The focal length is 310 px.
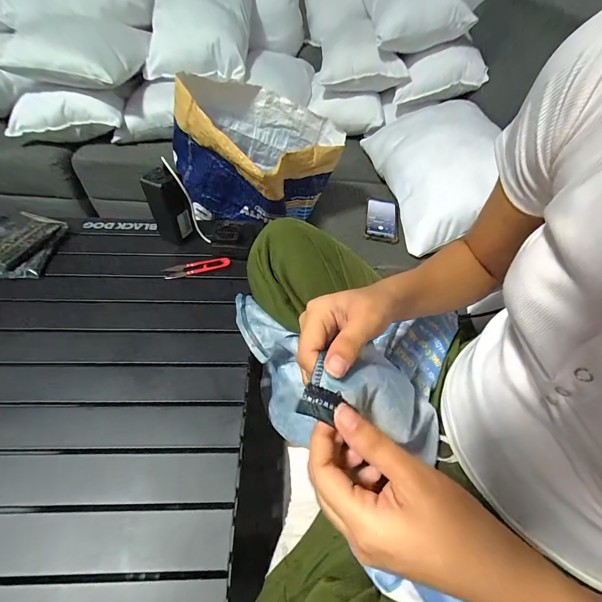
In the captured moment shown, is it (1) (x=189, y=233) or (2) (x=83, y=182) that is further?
(2) (x=83, y=182)

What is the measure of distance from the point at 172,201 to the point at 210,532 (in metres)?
0.508

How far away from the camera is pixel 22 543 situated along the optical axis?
0.323m

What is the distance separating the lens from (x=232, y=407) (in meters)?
0.424

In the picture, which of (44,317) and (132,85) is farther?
(132,85)

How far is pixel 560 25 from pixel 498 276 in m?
1.012

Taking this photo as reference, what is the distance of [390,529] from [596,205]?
0.210 meters

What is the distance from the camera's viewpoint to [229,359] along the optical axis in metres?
0.471

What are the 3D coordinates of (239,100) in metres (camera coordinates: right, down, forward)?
(-0.129, -0.418, 0.653)

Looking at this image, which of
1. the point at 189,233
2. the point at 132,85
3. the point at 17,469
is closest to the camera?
the point at 17,469

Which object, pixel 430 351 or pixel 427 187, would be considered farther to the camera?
pixel 427 187

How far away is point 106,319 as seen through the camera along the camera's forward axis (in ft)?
1.649

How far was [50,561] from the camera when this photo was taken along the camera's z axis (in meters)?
0.315

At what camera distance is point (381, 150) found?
0.847 m

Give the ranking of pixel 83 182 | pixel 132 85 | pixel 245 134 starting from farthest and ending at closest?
pixel 83 182 > pixel 132 85 > pixel 245 134

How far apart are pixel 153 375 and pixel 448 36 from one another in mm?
1098

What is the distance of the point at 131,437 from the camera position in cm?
39.4

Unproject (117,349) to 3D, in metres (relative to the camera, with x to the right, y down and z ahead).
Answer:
(-0.276, 0.073, 0.471)

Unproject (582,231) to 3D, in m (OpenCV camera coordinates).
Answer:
(0.167, -0.041, 0.187)

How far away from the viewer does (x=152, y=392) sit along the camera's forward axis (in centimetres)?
43.0

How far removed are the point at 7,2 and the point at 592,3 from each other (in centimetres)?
180.2

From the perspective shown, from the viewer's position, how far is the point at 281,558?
0.357 m

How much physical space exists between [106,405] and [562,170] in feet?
1.748
